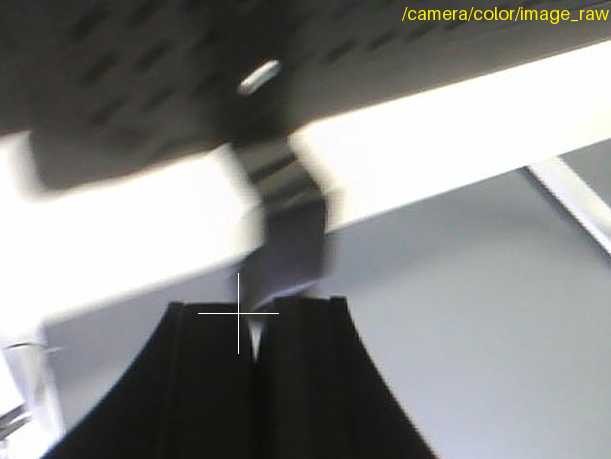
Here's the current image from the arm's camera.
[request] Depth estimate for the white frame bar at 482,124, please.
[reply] 26.0cm.
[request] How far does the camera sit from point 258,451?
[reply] 8.1cm.
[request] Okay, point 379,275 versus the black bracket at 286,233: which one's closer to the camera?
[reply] The black bracket at 286,233.
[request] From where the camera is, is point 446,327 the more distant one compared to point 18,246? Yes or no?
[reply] Yes.
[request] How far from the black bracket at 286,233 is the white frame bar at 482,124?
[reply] 8.7cm.
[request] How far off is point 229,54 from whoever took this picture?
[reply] 20.6cm.
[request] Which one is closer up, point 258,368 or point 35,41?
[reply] Point 258,368.
